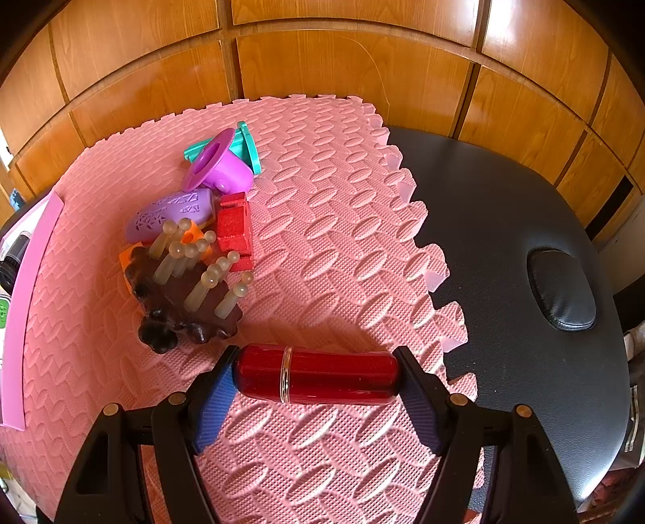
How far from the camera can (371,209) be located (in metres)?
0.179

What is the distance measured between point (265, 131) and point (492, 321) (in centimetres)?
29.2

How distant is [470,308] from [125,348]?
0.237 meters

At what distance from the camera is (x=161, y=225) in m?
0.137

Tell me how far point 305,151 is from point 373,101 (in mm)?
221

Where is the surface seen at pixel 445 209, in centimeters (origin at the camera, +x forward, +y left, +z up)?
(19.7, -11.6, 6.5)

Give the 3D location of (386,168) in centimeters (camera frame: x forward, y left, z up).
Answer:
(20.8, -6.5, 10.5)

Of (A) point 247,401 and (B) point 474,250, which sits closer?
(A) point 247,401

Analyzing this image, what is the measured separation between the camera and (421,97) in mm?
300

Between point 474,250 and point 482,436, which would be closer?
point 482,436

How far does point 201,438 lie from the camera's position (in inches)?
2.40

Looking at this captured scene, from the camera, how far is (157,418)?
0.058 meters

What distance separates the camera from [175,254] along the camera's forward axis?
87 mm

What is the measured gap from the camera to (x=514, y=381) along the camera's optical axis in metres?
0.132

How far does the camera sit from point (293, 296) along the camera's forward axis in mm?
141

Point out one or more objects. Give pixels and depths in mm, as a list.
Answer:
- red block (236, 230): 125 mm
- purple cup (220, 169): 145 mm
- pink foam mat (323, 242): 161 mm
- brown spiked massager (186, 294): 89 mm
- black padded table (524, 242): 209 mm
- red cylinder (319, 379): 97 mm

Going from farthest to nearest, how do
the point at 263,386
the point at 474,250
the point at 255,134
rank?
the point at 255,134
the point at 474,250
the point at 263,386

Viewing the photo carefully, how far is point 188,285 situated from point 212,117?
311mm
